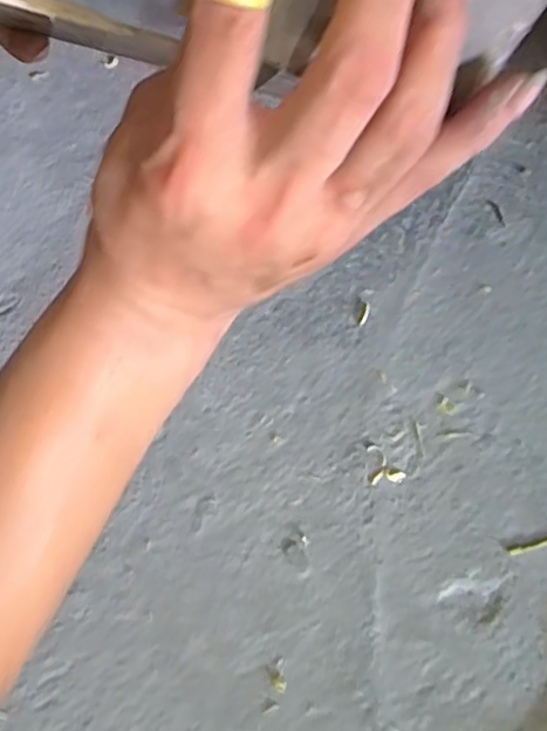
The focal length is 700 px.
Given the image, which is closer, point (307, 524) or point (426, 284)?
point (307, 524)

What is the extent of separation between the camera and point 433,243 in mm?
416

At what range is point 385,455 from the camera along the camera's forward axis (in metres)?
0.361

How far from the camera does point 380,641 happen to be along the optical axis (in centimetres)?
32.3

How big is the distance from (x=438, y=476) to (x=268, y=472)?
0.274ft

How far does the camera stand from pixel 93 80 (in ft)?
1.619

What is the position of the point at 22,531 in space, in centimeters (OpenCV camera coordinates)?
(-8.2, 5.3, 23.2)

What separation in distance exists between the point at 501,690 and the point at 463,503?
0.256 feet

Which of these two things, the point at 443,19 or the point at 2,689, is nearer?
the point at 443,19

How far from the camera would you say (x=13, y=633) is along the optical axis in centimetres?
23.5

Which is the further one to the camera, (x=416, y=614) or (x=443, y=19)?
(x=416, y=614)

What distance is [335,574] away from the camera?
337 mm

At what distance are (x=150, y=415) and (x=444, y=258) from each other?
0.231 metres

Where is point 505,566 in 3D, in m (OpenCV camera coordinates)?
(0.105, 0.090, 0.336)

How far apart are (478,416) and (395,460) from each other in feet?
0.163

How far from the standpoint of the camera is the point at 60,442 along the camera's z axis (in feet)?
0.771

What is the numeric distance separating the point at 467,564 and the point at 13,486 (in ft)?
0.688

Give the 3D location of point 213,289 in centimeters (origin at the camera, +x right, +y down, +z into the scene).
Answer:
(-1.9, -2.5, 22.5)

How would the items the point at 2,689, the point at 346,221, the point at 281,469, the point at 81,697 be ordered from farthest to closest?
1. the point at 281,469
2. the point at 81,697
3. the point at 2,689
4. the point at 346,221

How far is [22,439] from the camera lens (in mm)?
232

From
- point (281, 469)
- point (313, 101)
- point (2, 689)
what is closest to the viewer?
point (313, 101)

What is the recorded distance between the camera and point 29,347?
0.237m

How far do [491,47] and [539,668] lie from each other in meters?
0.254
